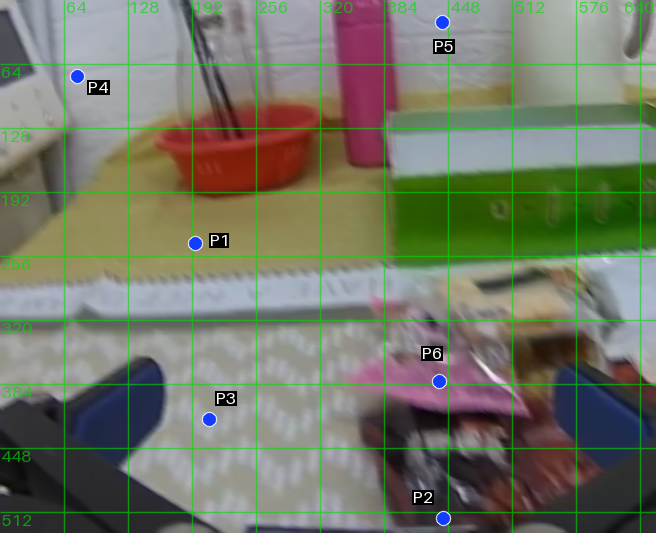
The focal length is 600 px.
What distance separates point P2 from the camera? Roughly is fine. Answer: roughly 205 millimeters
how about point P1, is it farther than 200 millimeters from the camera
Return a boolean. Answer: true
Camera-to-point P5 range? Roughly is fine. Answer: roughly 651 millimeters
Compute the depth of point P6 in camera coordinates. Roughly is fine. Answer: roughly 256 millimeters
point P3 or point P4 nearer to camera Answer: point P3
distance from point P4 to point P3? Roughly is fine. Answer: roughly 593 millimeters
